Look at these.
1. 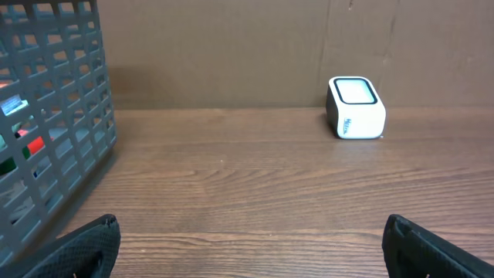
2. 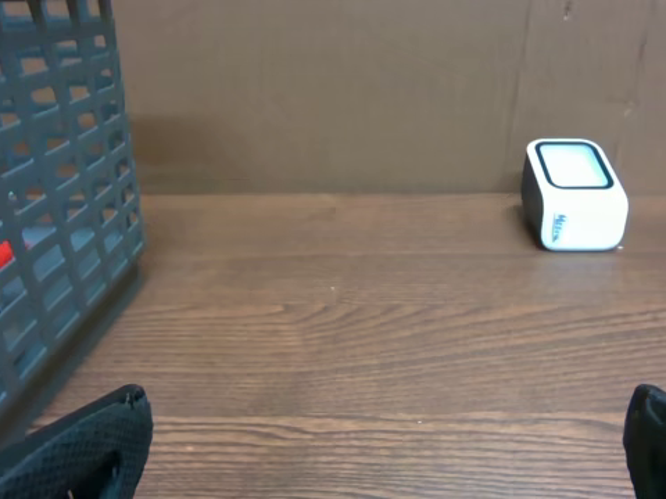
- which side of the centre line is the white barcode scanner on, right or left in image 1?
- right
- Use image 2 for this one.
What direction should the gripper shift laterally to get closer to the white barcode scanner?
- right
